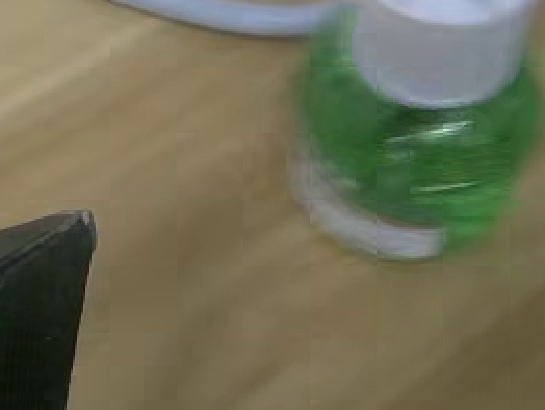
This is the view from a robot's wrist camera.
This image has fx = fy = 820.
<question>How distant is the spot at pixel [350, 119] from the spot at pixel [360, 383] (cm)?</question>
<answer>Around 5.2 centimetres.</answer>
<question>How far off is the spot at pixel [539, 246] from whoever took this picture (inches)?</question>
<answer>Around 6.5 inches.</answer>
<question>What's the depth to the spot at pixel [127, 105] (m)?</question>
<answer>Around 0.189 metres.</answer>
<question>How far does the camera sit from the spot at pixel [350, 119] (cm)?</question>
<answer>Around 13.4 centimetres.</answer>
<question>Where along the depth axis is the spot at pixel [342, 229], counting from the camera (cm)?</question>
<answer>Around 15.3 centimetres.</answer>
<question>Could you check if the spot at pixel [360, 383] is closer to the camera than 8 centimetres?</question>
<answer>Nope.</answer>
